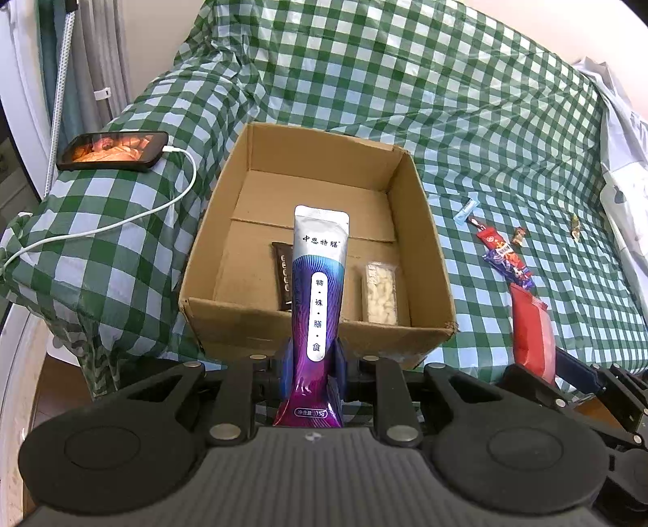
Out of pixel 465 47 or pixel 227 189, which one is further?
pixel 465 47

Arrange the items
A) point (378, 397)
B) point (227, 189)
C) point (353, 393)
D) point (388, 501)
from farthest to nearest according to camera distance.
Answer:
point (227, 189)
point (353, 393)
point (378, 397)
point (388, 501)

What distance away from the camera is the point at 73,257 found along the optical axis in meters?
0.223

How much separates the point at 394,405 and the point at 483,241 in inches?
23.19

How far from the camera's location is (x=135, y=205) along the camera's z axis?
0.292 m

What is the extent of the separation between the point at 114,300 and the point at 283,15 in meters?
0.675

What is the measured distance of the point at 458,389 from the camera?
81 mm

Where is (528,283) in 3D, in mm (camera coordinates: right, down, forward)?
(403, 25, 465)

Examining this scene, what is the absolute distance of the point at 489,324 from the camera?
0.433 m

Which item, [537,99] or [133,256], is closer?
[133,256]

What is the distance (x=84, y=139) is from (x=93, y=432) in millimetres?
438

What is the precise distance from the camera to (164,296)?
0.337 meters

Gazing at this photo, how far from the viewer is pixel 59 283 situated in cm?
20.5

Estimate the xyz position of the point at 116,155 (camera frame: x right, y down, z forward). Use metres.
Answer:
(-0.248, -0.144, 0.296)

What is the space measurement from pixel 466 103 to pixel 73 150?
2.682ft

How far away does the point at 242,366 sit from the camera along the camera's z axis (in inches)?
3.67

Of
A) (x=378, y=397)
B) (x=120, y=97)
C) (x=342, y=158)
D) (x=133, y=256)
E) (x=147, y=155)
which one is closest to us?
(x=378, y=397)

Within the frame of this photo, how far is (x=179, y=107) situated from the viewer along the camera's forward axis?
1.343ft

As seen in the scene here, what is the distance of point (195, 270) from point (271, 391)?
0.728ft

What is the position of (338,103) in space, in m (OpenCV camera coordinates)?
(0.054, -0.400, 0.639)

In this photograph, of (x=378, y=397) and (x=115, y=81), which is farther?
(x=115, y=81)

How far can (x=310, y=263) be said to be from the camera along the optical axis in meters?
0.178

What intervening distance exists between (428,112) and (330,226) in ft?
1.976
